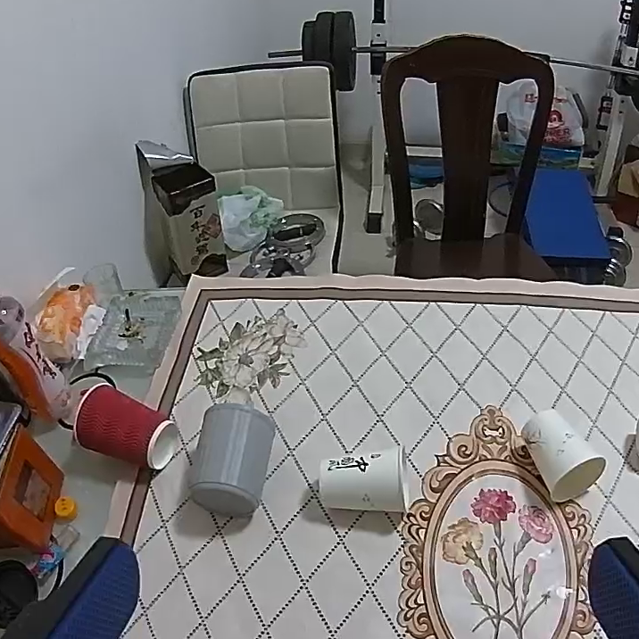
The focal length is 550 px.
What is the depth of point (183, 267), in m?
1.26
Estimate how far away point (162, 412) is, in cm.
68.4
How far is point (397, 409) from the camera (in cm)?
67.5
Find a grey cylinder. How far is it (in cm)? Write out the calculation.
Location: (234, 445)
Opposite edges: (220, 514), (244, 404)
Size in pixels = √((244 - 220)² + (514 - 404)²) = 113 px
Physical size ≈ 12.2 cm
Distance from the camera = focal length × physical size / size in pixels = 550 × 12.2 / 113 = 59.4 cm
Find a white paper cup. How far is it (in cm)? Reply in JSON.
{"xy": [567, 461], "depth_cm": 54.5}
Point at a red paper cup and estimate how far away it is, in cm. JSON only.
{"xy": [115, 425], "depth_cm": 59.2}
